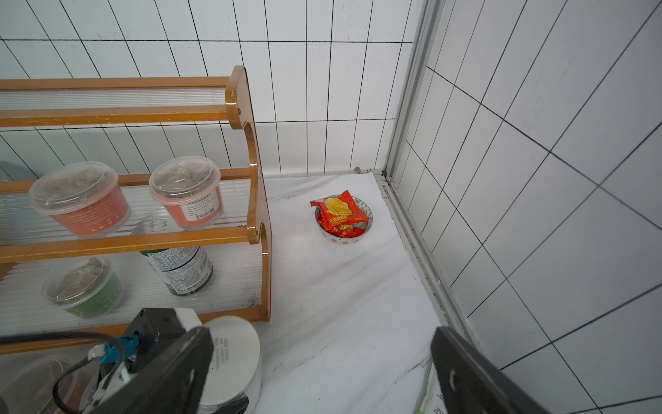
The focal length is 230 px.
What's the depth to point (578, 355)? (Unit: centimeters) 26 centimeters.
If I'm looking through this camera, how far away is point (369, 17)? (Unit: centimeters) 46 centimeters.
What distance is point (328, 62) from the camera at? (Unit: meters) 0.51 meters.
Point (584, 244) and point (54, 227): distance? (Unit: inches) 25 inches.
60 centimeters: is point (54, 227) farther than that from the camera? Nope.
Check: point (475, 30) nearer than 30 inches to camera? Yep.
